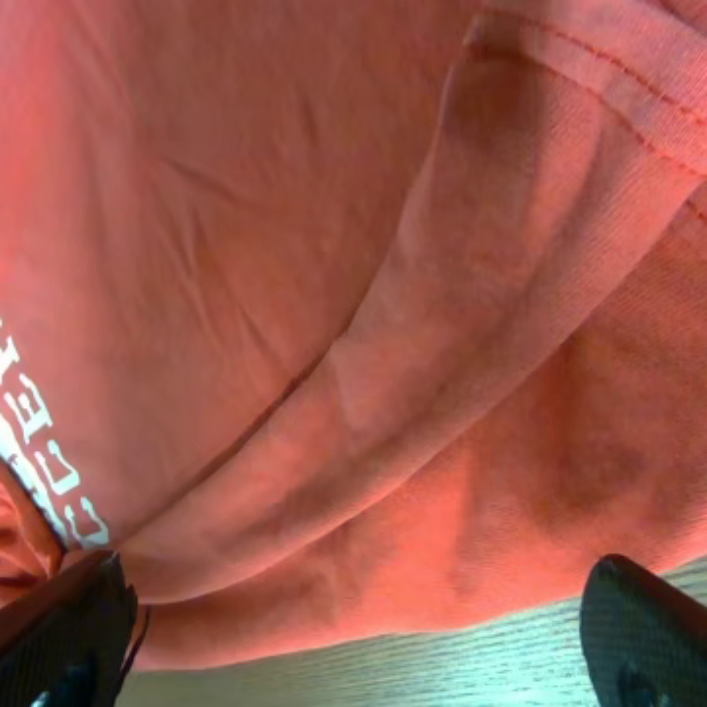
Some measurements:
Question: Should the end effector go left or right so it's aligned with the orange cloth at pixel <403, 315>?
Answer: Right.

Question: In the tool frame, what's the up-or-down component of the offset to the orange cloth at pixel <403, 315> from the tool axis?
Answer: Up by 15 millimetres.

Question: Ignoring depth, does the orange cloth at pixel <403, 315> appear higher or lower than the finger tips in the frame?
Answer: Higher.

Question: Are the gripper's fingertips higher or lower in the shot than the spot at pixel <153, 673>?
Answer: Higher.

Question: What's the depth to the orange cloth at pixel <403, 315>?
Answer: 154 millimetres.

